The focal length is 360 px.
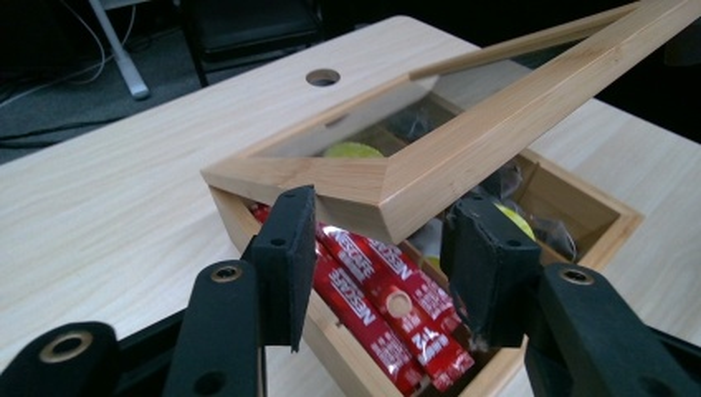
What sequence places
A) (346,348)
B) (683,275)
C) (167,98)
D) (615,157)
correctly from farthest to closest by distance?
(167,98)
(615,157)
(683,275)
(346,348)

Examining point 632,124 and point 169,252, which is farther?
point 632,124

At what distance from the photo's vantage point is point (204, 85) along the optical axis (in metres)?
1.143

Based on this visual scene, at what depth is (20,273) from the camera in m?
0.307

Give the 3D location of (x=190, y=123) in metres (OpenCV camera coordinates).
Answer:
(-0.199, -0.094, 0.447)

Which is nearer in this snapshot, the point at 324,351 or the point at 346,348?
the point at 346,348

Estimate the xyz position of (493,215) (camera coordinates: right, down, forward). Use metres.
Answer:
(0.033, 0.004, 0.083)

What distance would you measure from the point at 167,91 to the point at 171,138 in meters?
1.406

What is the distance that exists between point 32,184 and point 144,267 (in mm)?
186

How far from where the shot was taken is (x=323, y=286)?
8.70 inches

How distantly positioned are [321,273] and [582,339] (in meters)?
0.184

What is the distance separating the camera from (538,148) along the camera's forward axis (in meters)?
0.413

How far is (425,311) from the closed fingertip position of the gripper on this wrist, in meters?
0.122

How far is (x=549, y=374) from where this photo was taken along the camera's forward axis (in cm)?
6.3

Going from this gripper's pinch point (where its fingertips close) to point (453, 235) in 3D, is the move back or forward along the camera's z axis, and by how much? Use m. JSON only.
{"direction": "back", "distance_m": 0.025}

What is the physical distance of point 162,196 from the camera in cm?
36.7

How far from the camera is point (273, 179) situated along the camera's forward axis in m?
0.178

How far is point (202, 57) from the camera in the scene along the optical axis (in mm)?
1071

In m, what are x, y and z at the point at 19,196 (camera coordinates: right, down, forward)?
(-0.341, -0.003, 0.367)

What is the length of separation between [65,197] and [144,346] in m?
0.399

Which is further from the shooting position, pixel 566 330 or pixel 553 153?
pixel 553 153

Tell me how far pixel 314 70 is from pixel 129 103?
139.3 centimetres

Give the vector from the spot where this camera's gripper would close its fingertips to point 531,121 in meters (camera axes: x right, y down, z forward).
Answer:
(0.054, -0.035, 0.012)

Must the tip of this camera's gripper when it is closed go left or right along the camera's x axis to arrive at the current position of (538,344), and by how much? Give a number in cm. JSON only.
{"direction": "right", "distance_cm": 2.6}

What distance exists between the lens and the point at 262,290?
0.073 metres

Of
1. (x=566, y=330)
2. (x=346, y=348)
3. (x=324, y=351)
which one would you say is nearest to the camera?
(x=566, y=330)

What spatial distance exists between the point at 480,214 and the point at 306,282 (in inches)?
1.73
